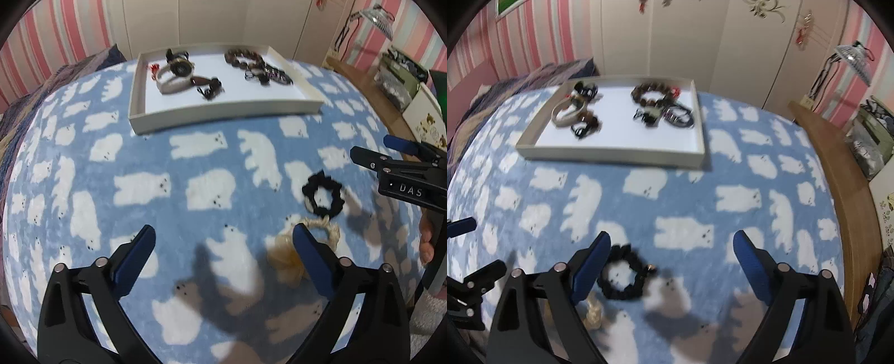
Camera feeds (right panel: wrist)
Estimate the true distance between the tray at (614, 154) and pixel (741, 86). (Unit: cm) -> 105.3 cm
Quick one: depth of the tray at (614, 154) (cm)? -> 23.1 cm
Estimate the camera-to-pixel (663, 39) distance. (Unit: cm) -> 72.9 cm
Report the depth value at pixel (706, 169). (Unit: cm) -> 26.1 cm
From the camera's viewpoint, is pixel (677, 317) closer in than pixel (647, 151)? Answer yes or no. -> Yes
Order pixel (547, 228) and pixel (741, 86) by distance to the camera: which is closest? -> Pixel (547, 228)
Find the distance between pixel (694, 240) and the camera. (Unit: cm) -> 20.4 cm
